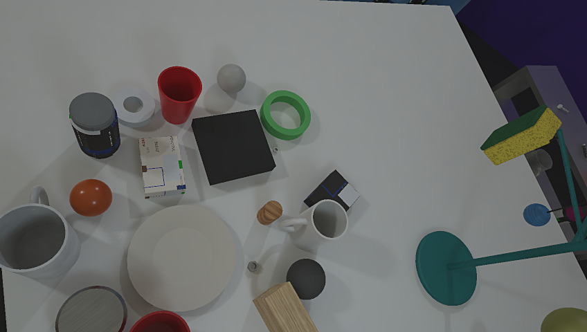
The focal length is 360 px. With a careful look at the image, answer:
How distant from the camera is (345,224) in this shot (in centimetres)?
60.1

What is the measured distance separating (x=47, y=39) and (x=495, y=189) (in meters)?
1.012

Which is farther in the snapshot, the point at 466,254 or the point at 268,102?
the point at 466,254

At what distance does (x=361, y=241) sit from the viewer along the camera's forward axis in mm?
717

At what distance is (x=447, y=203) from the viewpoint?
833 millimetres

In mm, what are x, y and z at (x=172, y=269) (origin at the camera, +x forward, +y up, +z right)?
(573, -163, -190)

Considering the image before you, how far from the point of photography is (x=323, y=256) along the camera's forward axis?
67.6 cm

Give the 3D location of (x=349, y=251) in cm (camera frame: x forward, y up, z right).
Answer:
(70.0, -16.4, 10.8)

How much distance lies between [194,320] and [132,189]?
232mm

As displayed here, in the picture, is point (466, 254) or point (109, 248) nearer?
point (109, 248)

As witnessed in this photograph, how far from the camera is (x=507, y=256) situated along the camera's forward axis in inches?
24.61

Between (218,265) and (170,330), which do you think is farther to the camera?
(218,265)

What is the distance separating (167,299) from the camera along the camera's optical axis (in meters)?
0.548

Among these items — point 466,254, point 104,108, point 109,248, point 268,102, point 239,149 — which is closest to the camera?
point 104,108

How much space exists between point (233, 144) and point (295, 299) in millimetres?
287

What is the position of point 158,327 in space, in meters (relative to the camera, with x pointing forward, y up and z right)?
(0.538, -0.239, -0.199)

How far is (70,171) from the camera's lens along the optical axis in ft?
1.884

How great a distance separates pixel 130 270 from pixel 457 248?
25.19 inches

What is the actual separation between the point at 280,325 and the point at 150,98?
43.9 centimetres

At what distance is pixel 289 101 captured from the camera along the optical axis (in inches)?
30.14

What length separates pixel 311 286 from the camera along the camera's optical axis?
22.90 inches

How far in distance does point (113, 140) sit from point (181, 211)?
15.3 cm

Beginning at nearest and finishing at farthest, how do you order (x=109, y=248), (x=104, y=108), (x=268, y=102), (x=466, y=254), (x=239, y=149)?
(x=104, y=108) < (x=109, y=248) < (x=239, y=149) < (x=268, y=102) < (x=466, y=254)
